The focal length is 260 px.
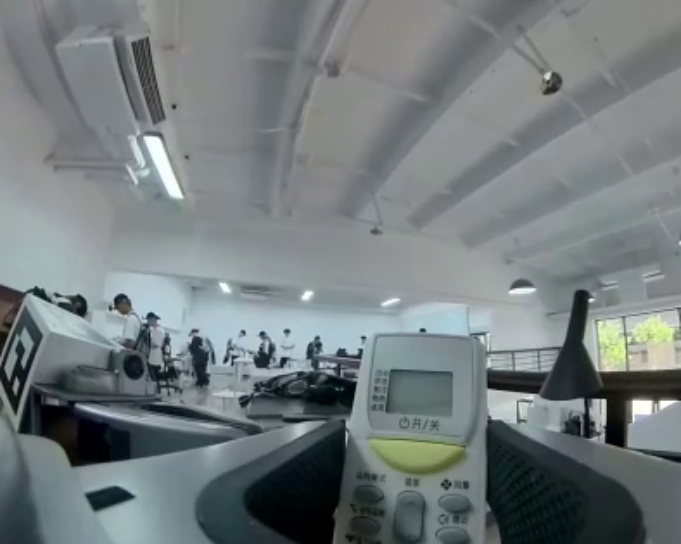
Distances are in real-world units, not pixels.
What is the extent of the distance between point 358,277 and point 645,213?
5.305 metres

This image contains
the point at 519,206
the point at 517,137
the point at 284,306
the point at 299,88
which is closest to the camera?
the point at 299,88

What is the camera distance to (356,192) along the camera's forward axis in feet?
13.694

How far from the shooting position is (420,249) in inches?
192.75

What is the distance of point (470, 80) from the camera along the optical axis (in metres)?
1.995

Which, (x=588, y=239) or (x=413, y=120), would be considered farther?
(x=588, y=239)

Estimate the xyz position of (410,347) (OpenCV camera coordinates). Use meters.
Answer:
(0.025, 0.029, 0.093)

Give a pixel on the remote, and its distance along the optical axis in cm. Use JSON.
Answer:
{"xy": [410, 491], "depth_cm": 6.7}

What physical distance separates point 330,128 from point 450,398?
3413 mm

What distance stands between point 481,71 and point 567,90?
1.163 m

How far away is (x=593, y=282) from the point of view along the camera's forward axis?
4.336m

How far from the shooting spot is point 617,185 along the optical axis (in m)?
2.483

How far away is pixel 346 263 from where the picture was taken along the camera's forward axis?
182.06 inches

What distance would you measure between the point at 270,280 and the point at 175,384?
3266 mm

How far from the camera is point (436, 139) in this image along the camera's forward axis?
2.979 meters

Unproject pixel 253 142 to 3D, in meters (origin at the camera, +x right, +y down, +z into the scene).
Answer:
(-1.129, -1.594, 3.193)

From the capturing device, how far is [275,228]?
4585 millimetres

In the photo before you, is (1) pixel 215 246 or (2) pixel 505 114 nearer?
(2) pixel 505 114
